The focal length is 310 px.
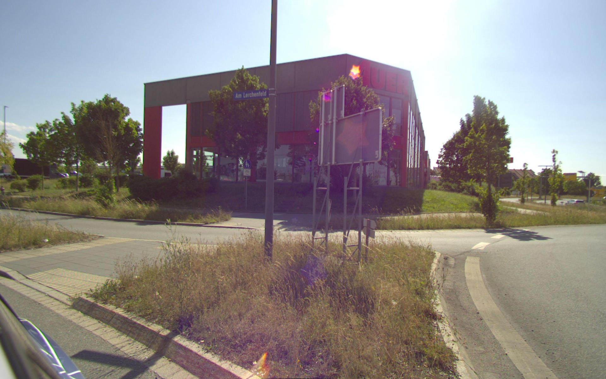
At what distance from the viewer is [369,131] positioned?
5626 millimetres

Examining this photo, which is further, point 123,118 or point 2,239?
point 123,118

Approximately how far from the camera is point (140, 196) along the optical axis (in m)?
23.4

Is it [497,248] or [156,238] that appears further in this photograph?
[156,238]

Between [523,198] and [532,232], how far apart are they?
37386 mm

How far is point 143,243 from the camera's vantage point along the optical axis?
27.0 ft

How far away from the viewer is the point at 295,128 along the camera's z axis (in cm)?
2785

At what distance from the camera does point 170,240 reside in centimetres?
923

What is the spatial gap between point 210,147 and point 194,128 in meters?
2.91

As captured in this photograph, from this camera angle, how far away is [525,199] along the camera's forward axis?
42238 millimetres

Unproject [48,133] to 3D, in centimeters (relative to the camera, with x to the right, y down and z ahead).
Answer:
(-2125, -456, 2681)

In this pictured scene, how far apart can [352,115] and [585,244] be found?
810cm

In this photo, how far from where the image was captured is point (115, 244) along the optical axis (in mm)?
8047

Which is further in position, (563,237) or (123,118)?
(123,118)

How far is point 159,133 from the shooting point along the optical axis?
34.8m

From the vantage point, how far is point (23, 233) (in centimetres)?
827

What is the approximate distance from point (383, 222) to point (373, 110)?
26.9 feet

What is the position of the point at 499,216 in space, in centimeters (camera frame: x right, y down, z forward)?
(967, 131, 1513)

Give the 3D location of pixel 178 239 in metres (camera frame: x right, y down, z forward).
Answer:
(-3.53, 1.47, 9.31)

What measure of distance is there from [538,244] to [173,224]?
514 inches

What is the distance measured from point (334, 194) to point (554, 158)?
25.4 metres

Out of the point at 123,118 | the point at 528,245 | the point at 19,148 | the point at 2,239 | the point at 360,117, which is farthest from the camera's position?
the point at 19,148

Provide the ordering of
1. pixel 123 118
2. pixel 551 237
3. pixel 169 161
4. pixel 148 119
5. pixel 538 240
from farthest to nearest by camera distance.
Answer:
pixel 169 161 > pixel 148 119 > pixel 123 118 > pixel 551 237 > pixel 538 240
